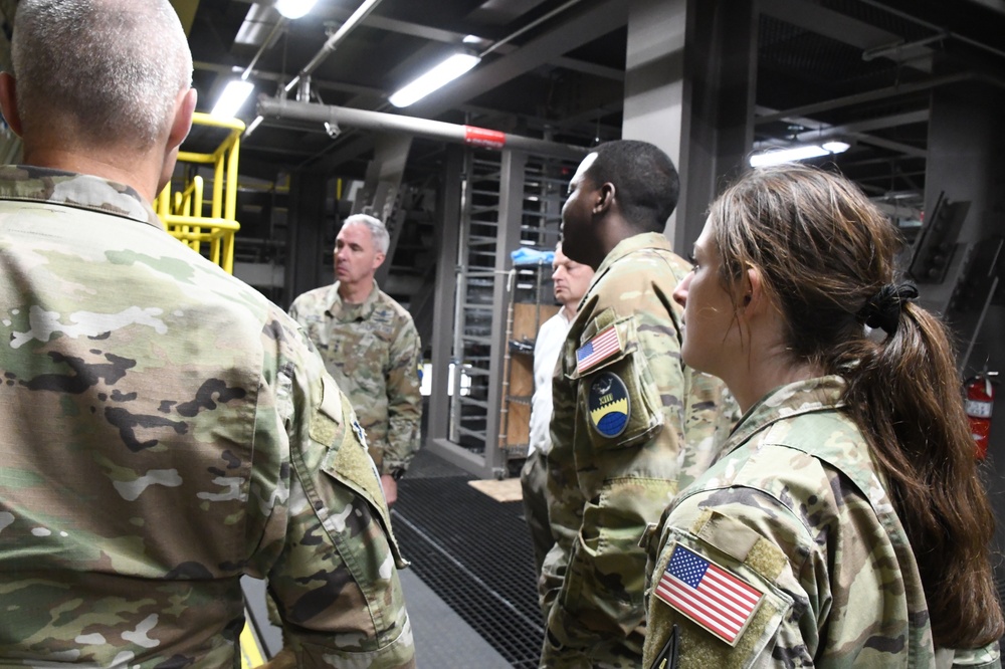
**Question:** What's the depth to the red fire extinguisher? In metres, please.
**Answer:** 4.6 m

